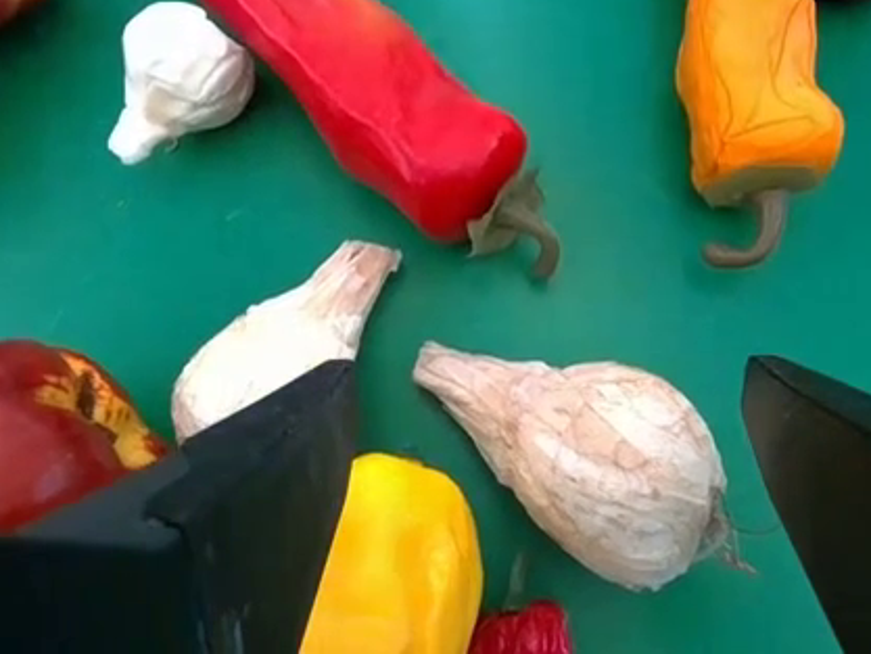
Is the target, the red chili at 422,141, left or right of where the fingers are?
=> left
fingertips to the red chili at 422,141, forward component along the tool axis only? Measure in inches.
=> roughly 2.7 inches
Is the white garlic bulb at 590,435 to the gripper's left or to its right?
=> right
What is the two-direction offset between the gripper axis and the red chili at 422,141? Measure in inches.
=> 1.0 inches to the left; 1.2 inches up
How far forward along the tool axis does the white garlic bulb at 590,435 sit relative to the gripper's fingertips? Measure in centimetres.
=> roughly 1.6 centimetres
